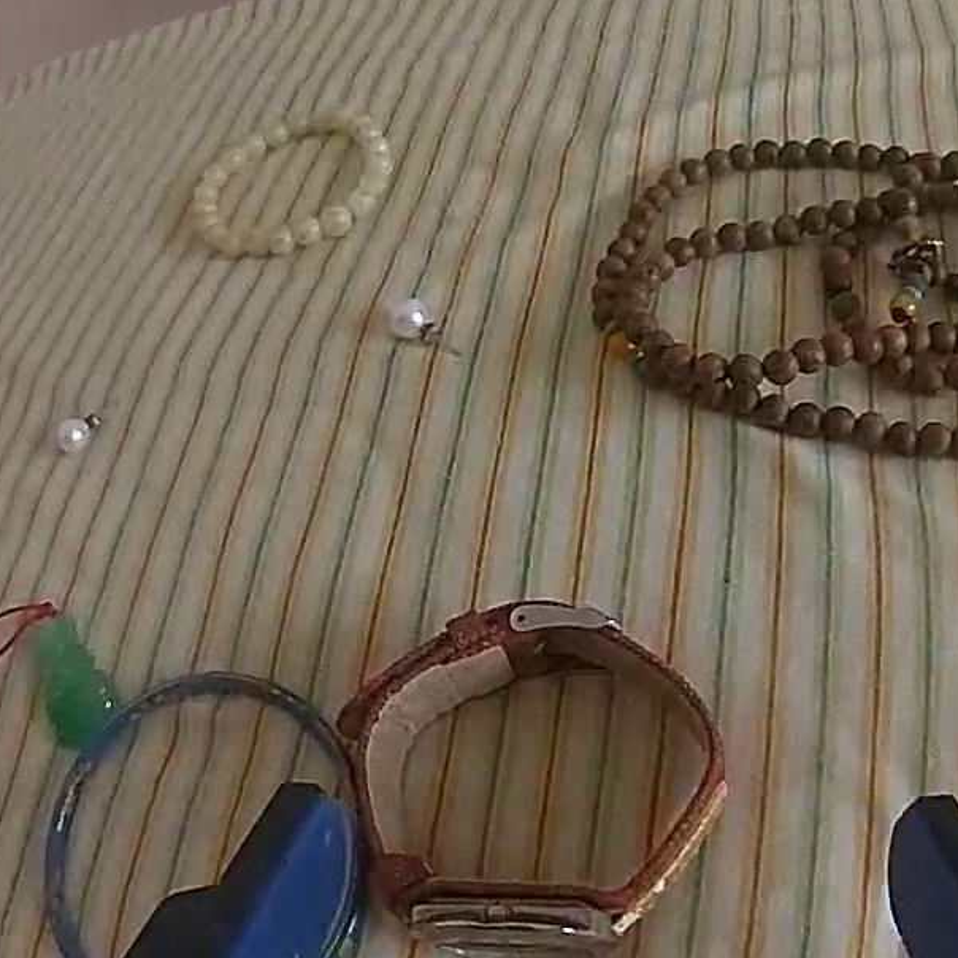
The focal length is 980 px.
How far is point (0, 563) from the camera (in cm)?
19.8
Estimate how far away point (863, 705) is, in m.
0.163
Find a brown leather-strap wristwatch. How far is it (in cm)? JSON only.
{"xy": [532, 638], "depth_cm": 16.1}
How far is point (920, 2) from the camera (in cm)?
25.7
